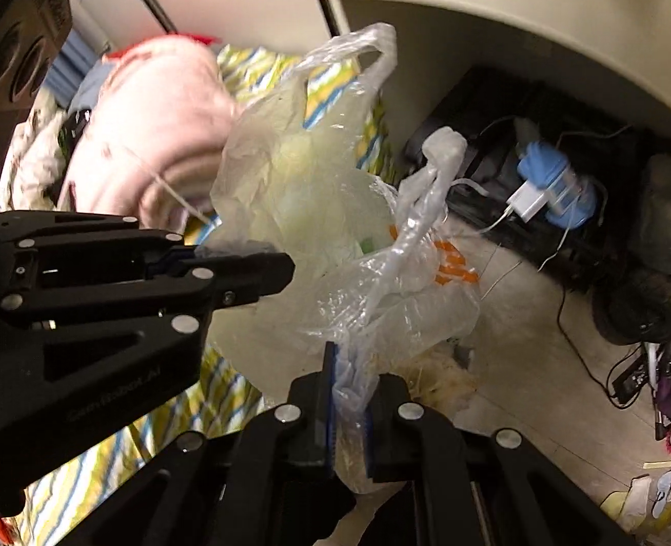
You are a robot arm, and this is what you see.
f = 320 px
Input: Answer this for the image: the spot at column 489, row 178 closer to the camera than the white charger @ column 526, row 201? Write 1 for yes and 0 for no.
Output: 0
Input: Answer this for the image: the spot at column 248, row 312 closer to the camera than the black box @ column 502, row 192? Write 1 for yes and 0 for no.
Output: 1
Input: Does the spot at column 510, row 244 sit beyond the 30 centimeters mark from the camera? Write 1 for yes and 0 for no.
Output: 1
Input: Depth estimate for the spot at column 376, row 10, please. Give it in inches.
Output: Somewhere near 13.9 inches.
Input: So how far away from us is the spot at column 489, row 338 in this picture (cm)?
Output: 64.8 centimeters, roughly.
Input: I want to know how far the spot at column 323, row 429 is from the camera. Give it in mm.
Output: I'd say 73 millimeters.
